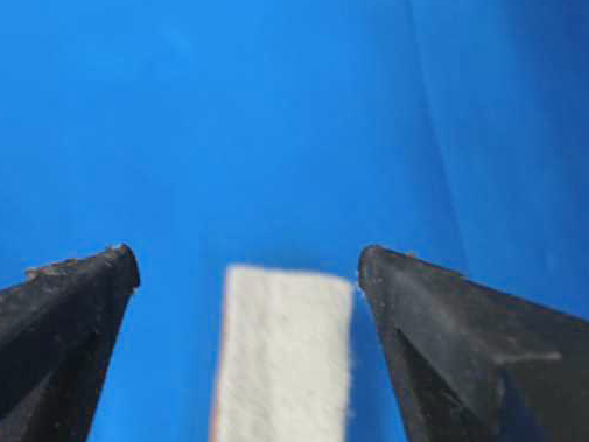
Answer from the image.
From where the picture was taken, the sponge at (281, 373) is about 0.321 m away.
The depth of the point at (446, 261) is 0.382 m.
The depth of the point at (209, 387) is 0.340 m.
